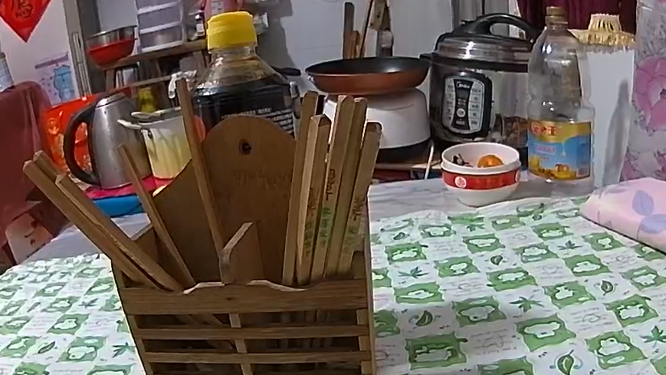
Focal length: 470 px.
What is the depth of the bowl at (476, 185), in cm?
67.5
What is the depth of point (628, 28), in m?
0.550
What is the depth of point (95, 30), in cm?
206.5
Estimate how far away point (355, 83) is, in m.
0.826
